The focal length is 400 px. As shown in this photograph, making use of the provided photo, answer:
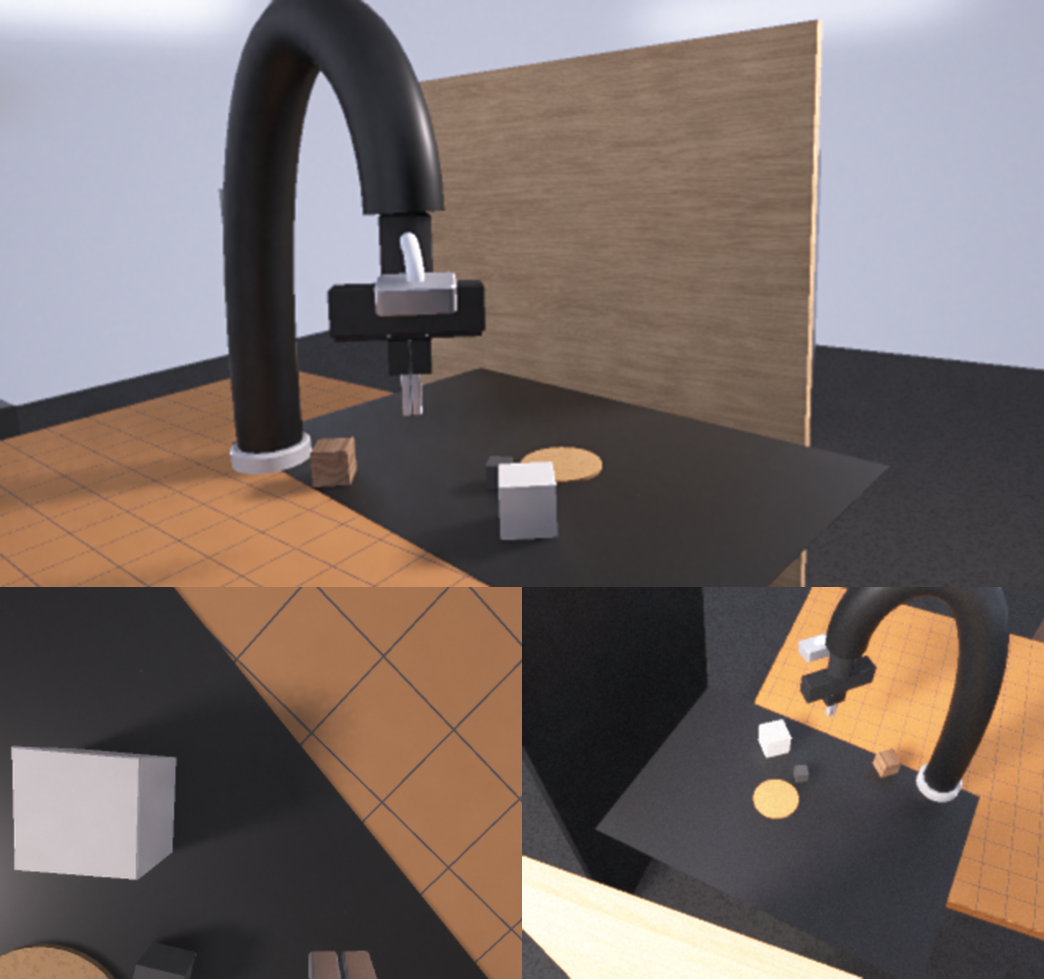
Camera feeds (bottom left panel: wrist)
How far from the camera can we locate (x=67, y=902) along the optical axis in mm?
226

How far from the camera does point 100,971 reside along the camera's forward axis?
0.732 ft

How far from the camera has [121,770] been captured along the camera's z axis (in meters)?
0.167

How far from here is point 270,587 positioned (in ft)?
0.685

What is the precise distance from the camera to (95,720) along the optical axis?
0.219 meters

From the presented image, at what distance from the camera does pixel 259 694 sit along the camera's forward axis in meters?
0.211
